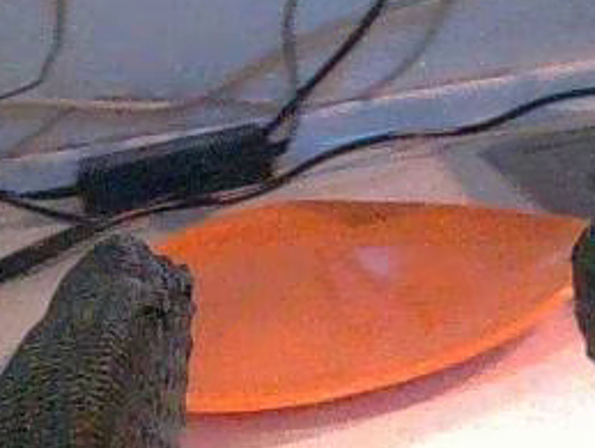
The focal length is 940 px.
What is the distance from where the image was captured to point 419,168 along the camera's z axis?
1.936 ft

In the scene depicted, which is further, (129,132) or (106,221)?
(129,132)

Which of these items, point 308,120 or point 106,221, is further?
point 308,120

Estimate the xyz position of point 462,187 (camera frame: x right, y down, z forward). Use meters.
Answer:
(0.096, -0.021, 0.536)

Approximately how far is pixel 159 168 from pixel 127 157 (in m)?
0.027

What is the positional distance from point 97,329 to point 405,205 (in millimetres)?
408

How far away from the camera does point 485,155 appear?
1.946ft

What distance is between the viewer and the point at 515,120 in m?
0.663

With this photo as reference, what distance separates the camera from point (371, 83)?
0.666 m

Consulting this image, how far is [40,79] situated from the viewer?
64.9cm

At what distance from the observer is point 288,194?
590 millimetres

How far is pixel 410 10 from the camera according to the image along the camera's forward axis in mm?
646

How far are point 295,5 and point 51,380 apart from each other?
0.586 m

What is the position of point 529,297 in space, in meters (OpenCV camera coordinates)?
(0.084, 0.027, 0.335)

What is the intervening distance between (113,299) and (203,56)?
0.575 metres

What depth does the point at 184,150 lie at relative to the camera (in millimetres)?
621

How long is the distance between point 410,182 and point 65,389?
500 mm

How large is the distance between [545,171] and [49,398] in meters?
0.496

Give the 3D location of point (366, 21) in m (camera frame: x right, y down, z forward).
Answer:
(0.045, -0.130, 0.595)

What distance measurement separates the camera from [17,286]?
0.496 m
